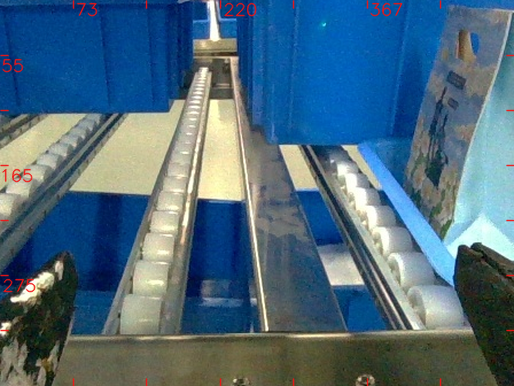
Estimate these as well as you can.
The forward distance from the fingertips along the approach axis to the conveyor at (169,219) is 22cm.
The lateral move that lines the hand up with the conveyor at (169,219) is 6cm to the left.
